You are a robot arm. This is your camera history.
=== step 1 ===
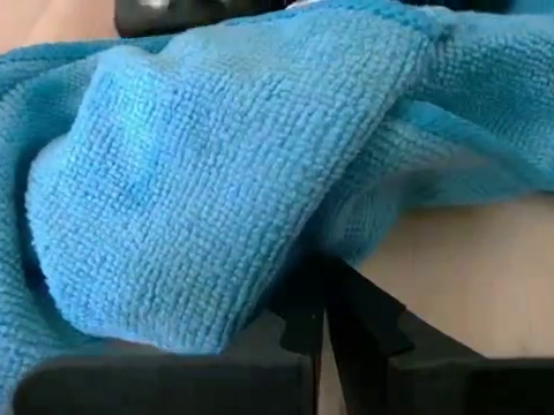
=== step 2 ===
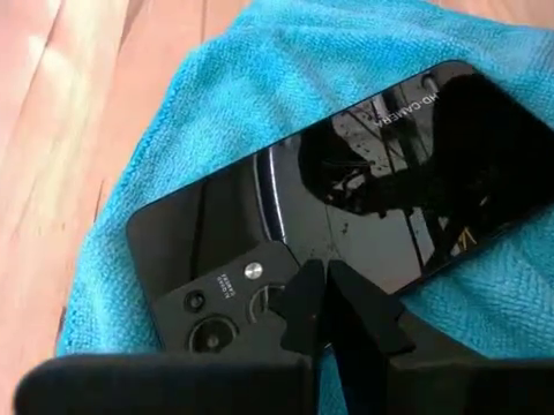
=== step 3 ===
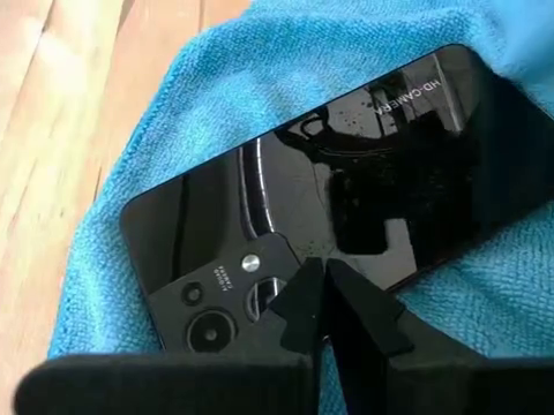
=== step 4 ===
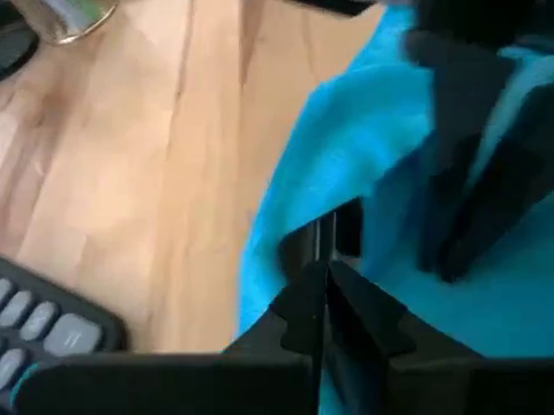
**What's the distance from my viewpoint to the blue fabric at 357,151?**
18.3 cm.

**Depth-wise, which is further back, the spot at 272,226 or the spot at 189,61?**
The spot at 189,61.

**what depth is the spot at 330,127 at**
19.1 cm.

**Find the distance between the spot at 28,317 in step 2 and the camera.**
13.9 cm.

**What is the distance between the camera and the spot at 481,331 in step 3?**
11.1 cm.

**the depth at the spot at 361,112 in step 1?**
7.7 cm.

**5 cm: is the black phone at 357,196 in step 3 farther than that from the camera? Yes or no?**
Yes.

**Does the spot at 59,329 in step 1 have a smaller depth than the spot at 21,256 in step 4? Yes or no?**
Yes.

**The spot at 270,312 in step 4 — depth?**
7.2 cm.

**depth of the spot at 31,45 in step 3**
21.1 cm.

